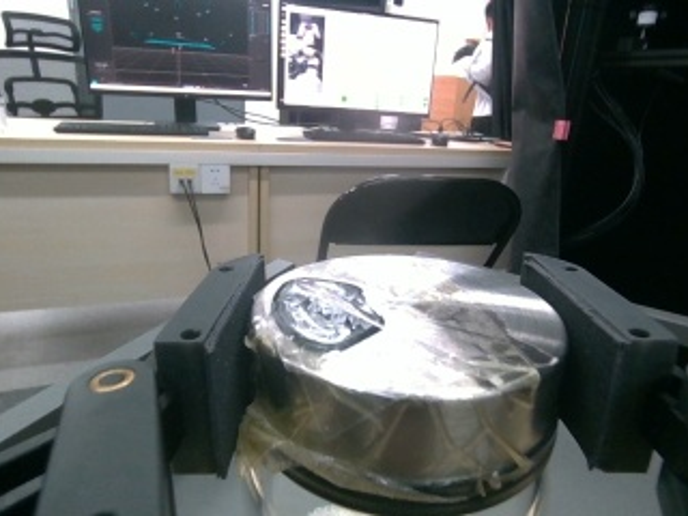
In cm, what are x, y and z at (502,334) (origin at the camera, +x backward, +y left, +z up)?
(-7.9, -2.7, -1.3)

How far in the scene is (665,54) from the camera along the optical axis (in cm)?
115.3

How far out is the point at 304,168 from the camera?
4.987 feet

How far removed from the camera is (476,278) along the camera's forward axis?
0.100 meters

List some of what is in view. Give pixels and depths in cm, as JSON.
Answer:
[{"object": "metal-lidded jar", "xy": [409, 366], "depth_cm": 7.0}]

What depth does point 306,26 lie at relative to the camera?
1.635 m

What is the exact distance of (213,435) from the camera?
0.072m

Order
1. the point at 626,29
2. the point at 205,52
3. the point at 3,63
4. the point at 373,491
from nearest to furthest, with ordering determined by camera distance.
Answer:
the point at 373,491 → the point at 626,29 → the point at 205,52 → the point at 3,63

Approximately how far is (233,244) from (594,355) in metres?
1.507

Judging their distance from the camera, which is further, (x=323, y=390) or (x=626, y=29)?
(x=626, y=29)

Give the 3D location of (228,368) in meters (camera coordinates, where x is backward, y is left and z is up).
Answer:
(-0.076, 0.019, -0.018)

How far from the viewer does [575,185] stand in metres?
1.447

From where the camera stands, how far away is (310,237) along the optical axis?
5.290ft

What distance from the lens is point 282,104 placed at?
170.1cm

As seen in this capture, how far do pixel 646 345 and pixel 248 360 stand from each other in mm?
64

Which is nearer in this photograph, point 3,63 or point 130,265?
point 130,265

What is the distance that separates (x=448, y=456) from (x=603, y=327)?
1.26 inches

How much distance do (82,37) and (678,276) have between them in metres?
1.930
